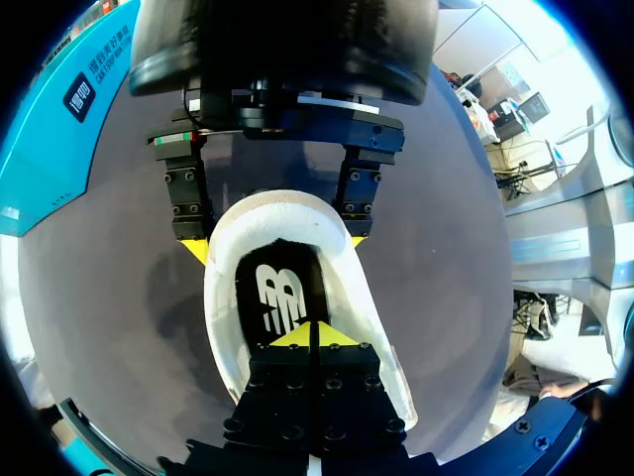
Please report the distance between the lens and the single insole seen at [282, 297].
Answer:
12.7cm
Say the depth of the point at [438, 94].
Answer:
27.2cm
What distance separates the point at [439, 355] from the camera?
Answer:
20.6cm
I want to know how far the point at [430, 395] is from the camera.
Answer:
19.8cm
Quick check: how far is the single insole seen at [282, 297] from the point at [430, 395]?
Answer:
25.8cm
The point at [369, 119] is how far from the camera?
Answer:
8.0cm
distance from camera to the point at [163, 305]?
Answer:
14.5cm
